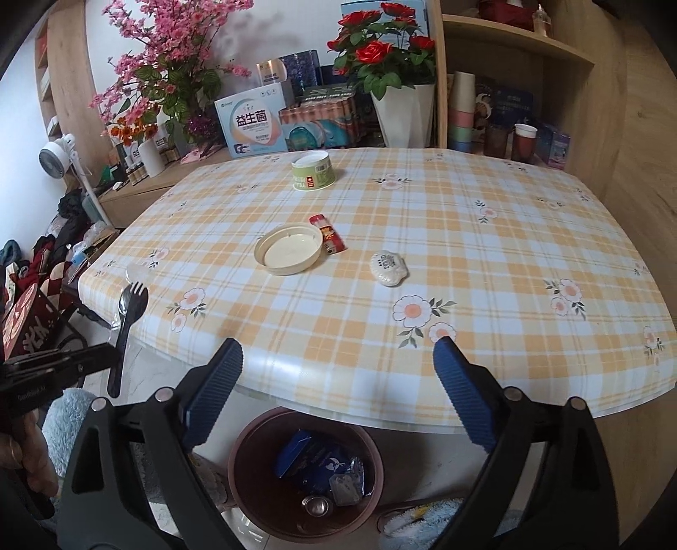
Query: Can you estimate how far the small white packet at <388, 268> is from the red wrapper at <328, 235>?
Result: About 10 centimetres
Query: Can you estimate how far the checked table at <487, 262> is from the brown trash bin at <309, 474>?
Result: About 55 centimetres
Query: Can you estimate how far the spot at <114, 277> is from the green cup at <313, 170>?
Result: About 45 centimetres
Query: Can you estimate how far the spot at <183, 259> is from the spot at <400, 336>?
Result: About 35 centimetres
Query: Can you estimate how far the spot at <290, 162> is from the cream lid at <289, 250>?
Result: About 36 centimetres
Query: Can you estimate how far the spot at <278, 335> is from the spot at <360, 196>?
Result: About 28 centimetres
